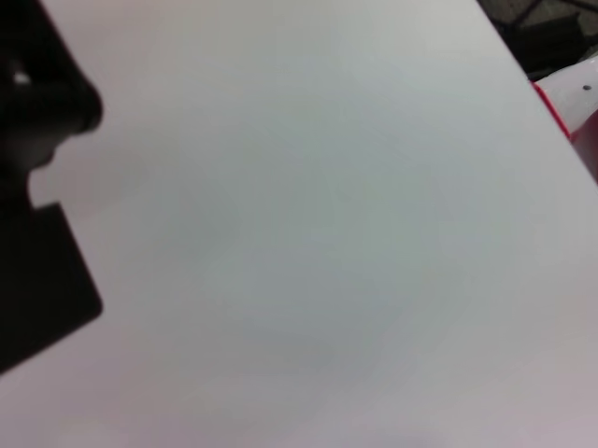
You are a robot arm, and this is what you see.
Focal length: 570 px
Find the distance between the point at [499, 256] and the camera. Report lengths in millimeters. 211
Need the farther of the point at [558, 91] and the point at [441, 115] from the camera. point at [558, 91]
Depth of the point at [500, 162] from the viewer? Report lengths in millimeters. 219
